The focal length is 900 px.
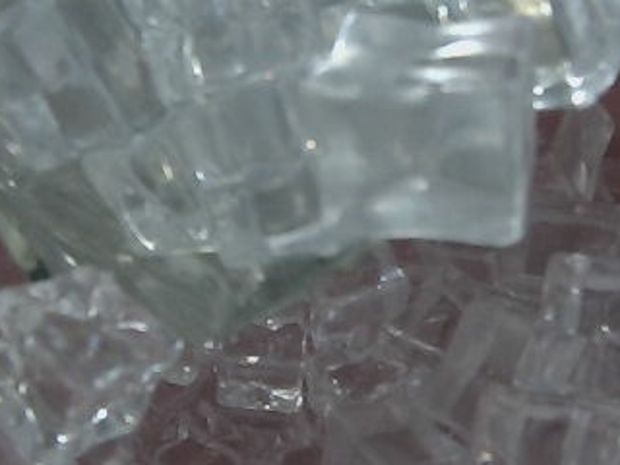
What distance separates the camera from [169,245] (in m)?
0.107

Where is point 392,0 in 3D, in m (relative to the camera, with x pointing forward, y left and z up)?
(0.119, -0.011, 0.031)

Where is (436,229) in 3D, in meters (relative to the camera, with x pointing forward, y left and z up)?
(0.097, -0.014, 0.000)

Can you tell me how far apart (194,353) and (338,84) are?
0.108 m

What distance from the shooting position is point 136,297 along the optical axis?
114 mm

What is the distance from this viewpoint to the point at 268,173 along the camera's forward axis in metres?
0.100

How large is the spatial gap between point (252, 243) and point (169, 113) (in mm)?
18

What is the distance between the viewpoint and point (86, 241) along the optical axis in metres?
0.113

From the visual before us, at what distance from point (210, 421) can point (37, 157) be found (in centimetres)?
10.2

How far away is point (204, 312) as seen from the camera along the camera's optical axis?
110 mm

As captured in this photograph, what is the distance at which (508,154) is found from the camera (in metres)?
0.093

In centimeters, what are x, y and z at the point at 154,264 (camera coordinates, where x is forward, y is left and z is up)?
(11.0, 1.9, -0.4)

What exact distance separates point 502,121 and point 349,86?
0.017m

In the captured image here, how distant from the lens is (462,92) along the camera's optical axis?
0.093 metres

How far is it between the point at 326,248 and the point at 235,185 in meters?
0.012

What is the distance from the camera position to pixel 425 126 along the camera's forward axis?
0.094 m

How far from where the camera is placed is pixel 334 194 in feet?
0.324
